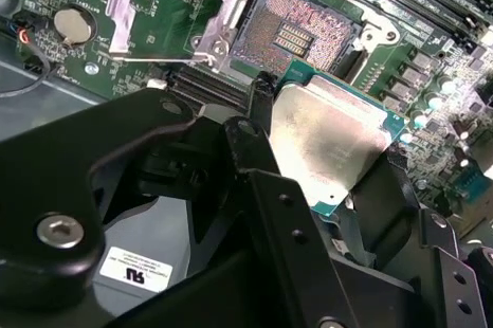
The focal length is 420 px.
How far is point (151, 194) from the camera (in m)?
0.10
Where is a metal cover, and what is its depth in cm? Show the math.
Location: (328, 133)
Edge pixels: (277, 98), (364, 172)
Size in the image = √((364 − 277)² + (172 − 98)²) = 114 px
Actual size ≈ 4.1 cm
Distance from the camera = focal length × actual size / size in the image = 420 × 4.1 / 114 = 15.1 cm
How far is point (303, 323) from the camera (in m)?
0.06
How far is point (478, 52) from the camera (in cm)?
23.7
